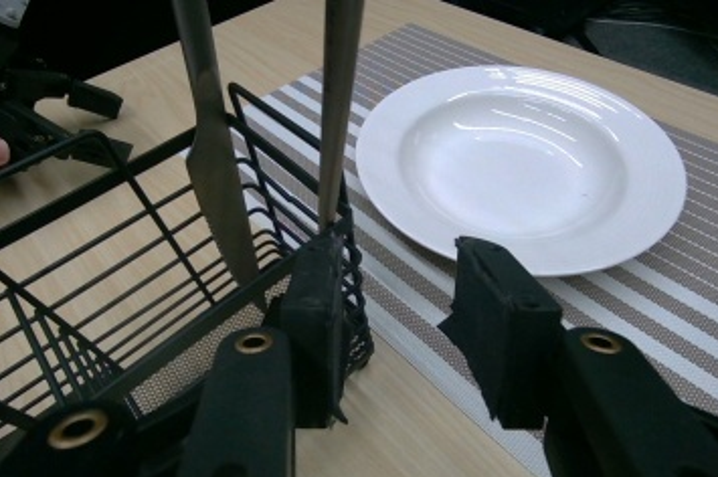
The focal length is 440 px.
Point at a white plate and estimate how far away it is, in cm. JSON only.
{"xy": [508, 156], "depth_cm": 33.2}
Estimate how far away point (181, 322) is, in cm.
26.4
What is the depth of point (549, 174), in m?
0.317
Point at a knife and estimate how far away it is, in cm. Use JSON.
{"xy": [211, 160], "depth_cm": 17.7}
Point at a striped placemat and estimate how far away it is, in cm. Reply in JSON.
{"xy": [694, 298], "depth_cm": 25.5}
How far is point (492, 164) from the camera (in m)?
0.328
